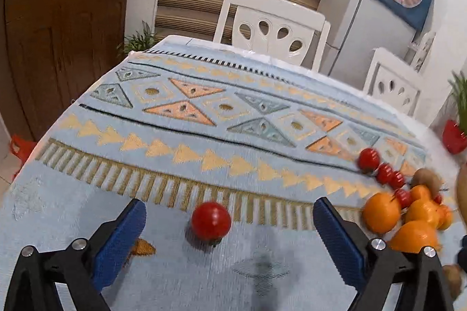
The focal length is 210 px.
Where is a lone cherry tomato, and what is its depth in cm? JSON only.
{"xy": [211, 220], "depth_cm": 12.9}
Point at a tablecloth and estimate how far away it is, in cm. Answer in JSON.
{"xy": [193, 299], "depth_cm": 10.7}
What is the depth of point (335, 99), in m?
0.402
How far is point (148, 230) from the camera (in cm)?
13.5
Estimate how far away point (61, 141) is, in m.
0.162
